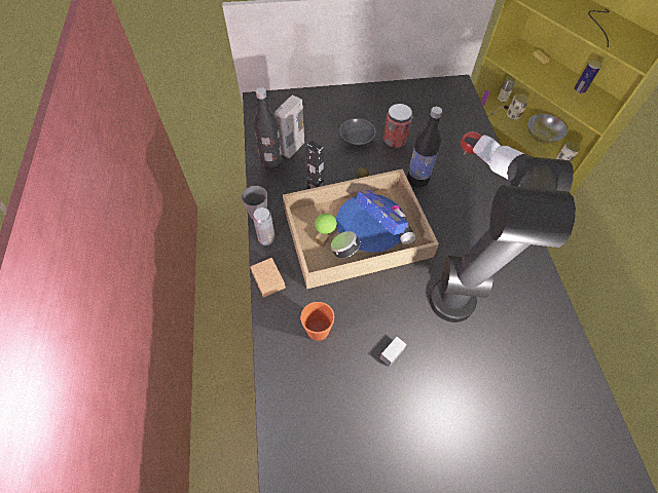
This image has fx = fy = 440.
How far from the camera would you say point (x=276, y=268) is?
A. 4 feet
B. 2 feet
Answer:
A
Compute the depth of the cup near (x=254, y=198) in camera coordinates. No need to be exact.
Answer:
5 feet
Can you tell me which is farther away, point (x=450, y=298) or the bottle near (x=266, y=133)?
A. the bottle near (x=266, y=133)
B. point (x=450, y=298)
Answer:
A
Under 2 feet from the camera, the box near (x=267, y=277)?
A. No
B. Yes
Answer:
A
